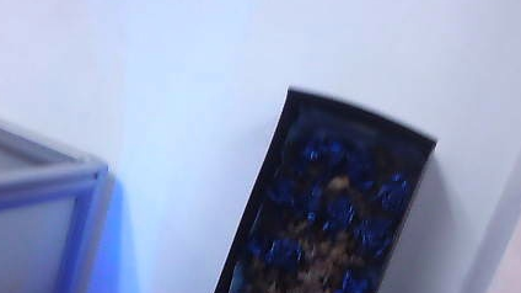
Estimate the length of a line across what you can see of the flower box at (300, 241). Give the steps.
True span ~ 21.1 cm
Edges: (242, 219), (383, 273)
Apparent span = sqrt((383 - 242)**2 + (273 - 219)**2) = 151 px
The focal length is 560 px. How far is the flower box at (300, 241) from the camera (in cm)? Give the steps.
Depth = focal length * true span / apparent span = 560 * 21.1 / 151 = 78.3 cm
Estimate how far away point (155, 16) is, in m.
0.913
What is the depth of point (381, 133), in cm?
77.1
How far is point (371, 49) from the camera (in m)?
0.824
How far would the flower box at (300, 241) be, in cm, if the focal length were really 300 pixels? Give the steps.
Depth = focal length * true span / apparent span = 300 * 21.1 / 151 = 41.9 cm
